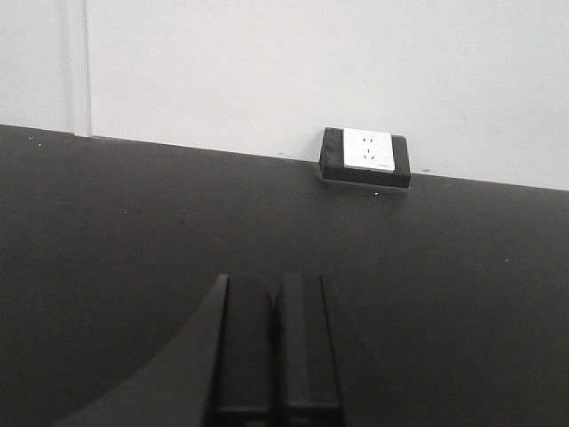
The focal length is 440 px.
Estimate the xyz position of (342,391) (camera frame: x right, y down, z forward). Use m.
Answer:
(0.012, 0.034, 0.076)

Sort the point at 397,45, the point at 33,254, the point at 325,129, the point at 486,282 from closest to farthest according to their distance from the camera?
1. the point at 33,254
2. the point at 486,282
3. the point at 397,45
4. the point at 325,129

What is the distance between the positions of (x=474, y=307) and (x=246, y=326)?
42.0 cm

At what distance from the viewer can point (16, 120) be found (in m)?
0.811

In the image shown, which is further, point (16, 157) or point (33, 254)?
point (16, 157)

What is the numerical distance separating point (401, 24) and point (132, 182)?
499 millimetres

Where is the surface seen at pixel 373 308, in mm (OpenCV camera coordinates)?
(98, 111, 427)

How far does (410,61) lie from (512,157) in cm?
27.2

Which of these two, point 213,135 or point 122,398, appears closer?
point 122,398

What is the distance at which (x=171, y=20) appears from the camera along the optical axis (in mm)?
737

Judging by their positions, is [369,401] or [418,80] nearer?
[369,401]

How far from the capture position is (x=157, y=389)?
72 mm

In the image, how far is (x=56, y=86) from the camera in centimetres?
78.5

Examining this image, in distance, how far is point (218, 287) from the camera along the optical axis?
110mm

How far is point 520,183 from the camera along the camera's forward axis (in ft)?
2.766

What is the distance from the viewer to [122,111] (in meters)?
0.801

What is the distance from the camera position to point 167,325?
0.370 metres

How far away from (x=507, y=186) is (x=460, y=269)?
0.393 meters

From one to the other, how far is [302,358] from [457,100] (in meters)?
0.791

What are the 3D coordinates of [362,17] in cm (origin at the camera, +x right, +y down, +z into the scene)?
(14.8, -29.0, 72.8)

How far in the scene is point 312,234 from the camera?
556 mm

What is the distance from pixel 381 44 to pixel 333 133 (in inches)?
6.63

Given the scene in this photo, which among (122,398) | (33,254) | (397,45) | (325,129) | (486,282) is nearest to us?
(122,398)
